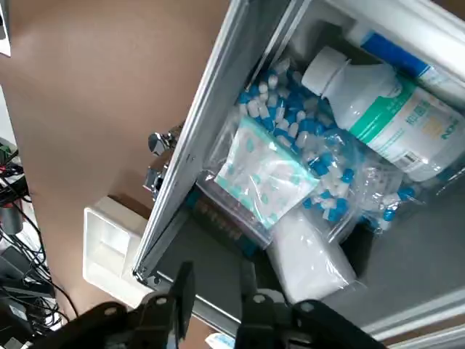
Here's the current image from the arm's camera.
Which side edge of the image is the white disinfectant bottle at pixel (378,109) not nearer to than the small teal packet at pixel (264,171), left or right? left
Keeping the white disinfectant bottle at pixel (378,109) visible while masking the small teal packet at pixel (264,171), from which side of the image should a card slide in: left or right? left
